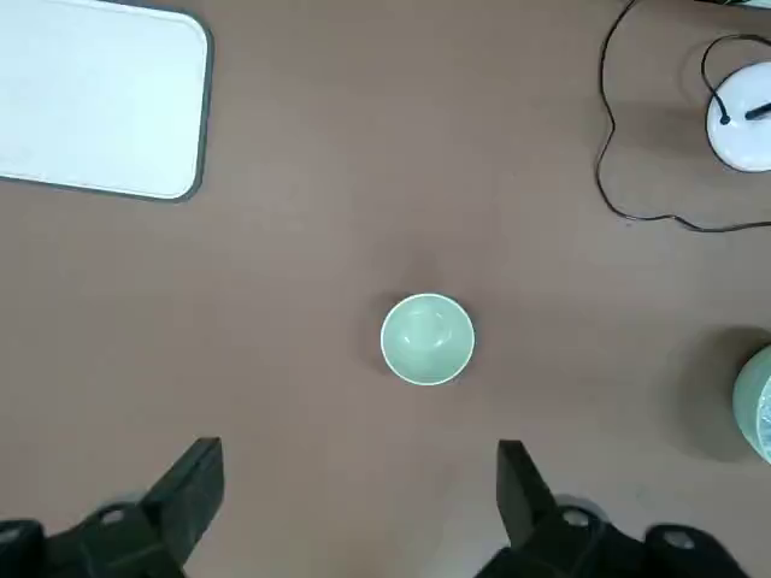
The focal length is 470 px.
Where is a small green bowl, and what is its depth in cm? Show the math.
Position in the image: (427, 334)
Edge pixels: (381, 339), (474, 339)
Size in pixels = 474 - 381 = 93 px
True size ≈ 12.2 cm
Depth = focal length * true size / size in pixels = 470 * 12.2 / 93 = 61.7 cm
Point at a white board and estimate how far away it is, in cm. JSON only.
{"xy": [105, 78], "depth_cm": 61.0}
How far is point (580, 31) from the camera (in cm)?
61.0
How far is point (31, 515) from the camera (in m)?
0.682
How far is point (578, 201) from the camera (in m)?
0.635
